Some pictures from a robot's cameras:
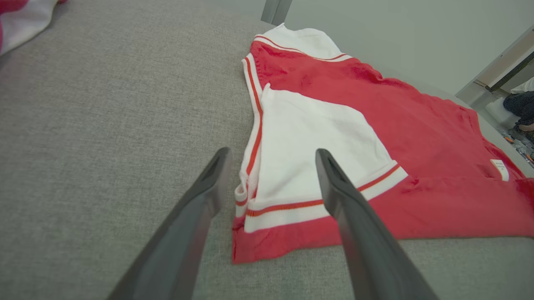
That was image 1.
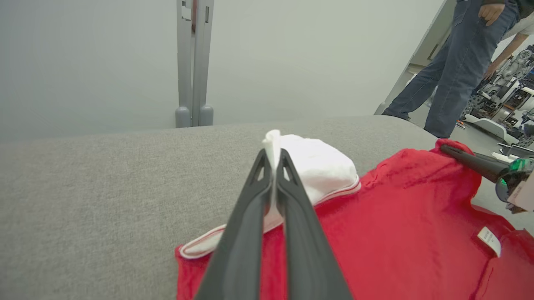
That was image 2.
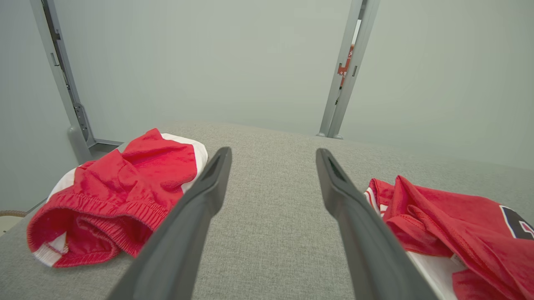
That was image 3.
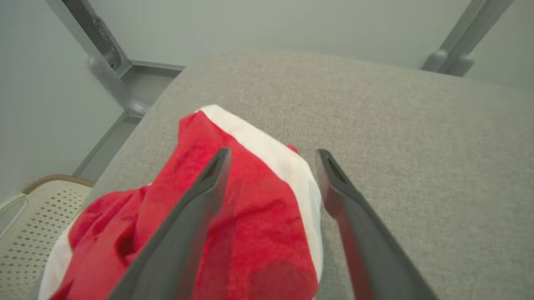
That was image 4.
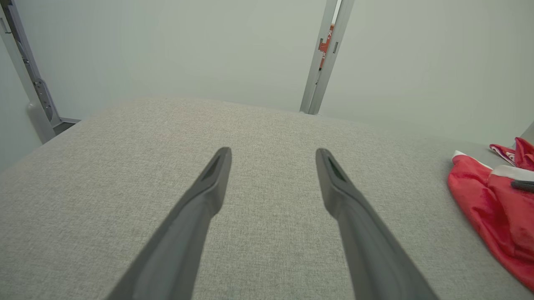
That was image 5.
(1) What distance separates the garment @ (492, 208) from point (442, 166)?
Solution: It's about 12.9cm.
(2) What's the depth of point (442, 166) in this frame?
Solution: That's 35.0cm.
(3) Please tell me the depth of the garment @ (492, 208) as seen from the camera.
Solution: The depth is 23.3cm.
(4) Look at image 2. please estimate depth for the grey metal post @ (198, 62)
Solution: Its depth is about 53.0cm.
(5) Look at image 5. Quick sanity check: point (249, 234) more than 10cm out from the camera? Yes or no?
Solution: yes
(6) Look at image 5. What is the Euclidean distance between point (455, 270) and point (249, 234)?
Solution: roughly 21.1cm
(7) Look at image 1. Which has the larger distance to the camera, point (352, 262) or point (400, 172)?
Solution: Point (400, 172) is farther.
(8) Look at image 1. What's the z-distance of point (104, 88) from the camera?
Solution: About 14.7cm from the camera.
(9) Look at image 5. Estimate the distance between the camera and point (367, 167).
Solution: About 31.0cm.
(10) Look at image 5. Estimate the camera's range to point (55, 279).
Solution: Depth: 14.9cm.
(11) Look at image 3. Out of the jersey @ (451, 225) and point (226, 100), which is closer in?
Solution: Closer: the jersey @ (451, 225)
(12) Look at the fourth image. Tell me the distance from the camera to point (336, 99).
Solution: Estimated at 22.1cm.
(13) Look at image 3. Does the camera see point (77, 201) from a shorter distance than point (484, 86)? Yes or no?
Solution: yes
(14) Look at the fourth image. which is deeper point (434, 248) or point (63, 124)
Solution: Point (63, 124) is further.
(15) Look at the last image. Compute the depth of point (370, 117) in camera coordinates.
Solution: I'd estimate 80.4cm.
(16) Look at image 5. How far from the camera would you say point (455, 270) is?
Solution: About 19.9cm.
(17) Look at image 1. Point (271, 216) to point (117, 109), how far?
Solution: Approximately 13.0cm.
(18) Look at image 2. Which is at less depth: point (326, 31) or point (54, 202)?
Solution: Point (54, 202) is nearer.
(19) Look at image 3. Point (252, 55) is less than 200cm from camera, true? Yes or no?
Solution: yes
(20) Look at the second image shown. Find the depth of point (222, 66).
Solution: It's roughly 56.2cm from the lens.
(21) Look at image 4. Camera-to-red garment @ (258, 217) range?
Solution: It's roughly 11.9cm from the lens.
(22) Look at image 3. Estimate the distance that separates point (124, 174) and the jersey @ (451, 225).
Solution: About 34.1cm apart.
